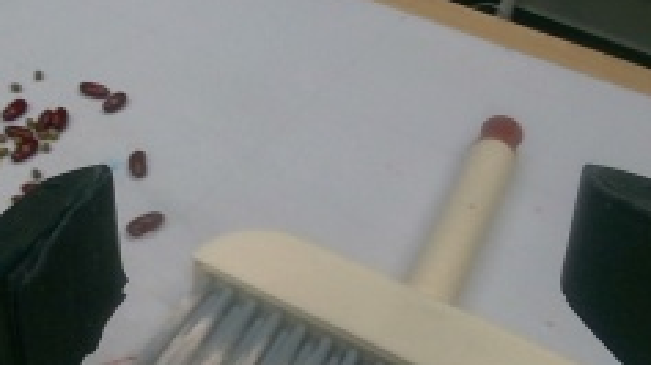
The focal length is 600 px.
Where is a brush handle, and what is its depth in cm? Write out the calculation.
Location: (449, 253)
Endpoints: (447, 197), (489, 217)
Apparent size = sqrt((489 - 447)^2 + (217 - 197)^2) = 47 px
True size ≈ 2.1 cm
Distance = focal length * true size / apparent size = 600 * 2.1 / 47 = 26.8 cm
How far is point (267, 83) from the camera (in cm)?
35.4
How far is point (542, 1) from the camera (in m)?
1.613
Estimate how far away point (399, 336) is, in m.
0.196
